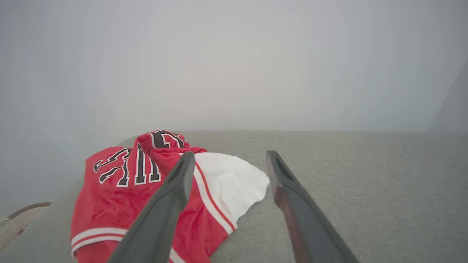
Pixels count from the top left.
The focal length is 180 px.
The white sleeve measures 0.096 m across.
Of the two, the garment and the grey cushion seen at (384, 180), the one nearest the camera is the garment.
